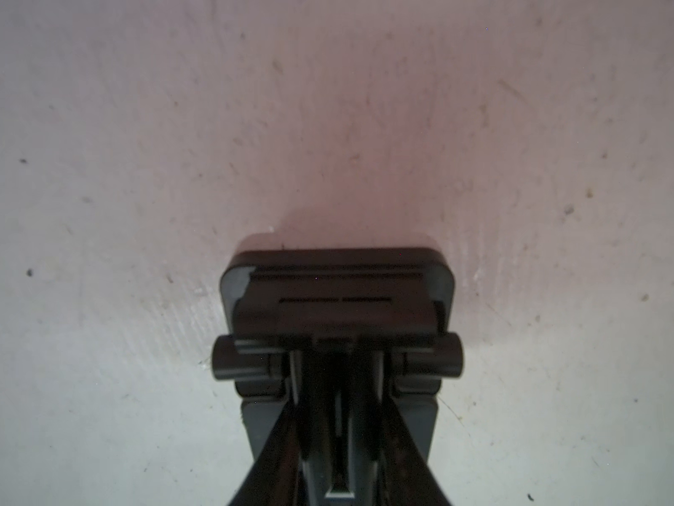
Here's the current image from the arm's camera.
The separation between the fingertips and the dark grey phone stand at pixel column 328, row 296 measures 4 centimeters.
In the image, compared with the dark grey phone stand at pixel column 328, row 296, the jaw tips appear lower.
